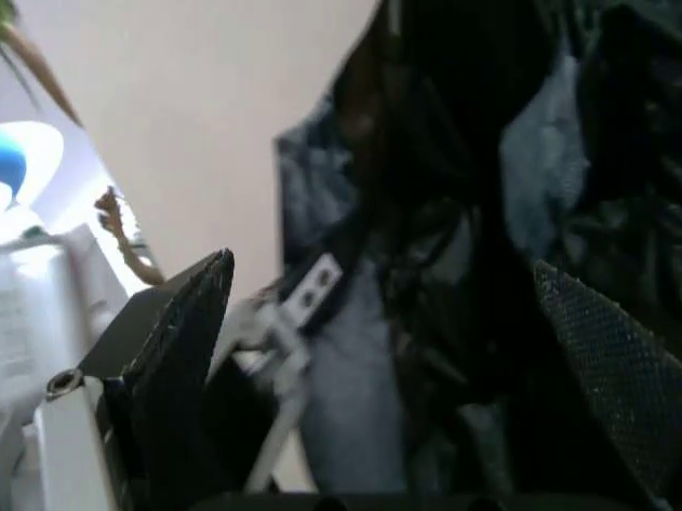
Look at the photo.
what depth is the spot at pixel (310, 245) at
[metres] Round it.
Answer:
Approximately 0.17 meters.
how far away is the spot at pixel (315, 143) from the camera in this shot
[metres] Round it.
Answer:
I'd estimate 0.17 meters.
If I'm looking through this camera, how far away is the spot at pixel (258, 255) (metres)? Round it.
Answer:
It's 0.40 meters away.
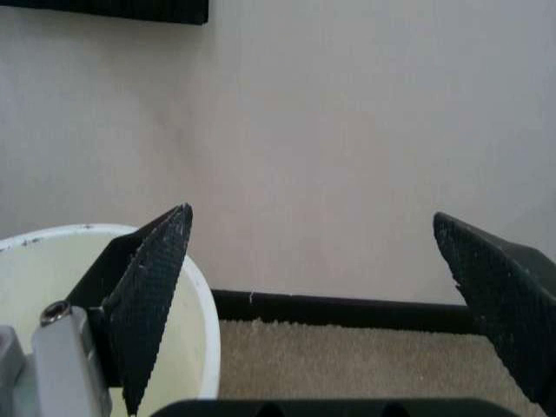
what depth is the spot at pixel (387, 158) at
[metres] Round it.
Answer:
Approximately 0.44 meters.
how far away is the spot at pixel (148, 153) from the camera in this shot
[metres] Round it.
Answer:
I'd estimate 0.44 meters.
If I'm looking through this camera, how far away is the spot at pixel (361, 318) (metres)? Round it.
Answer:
It's 0.54 meters away.
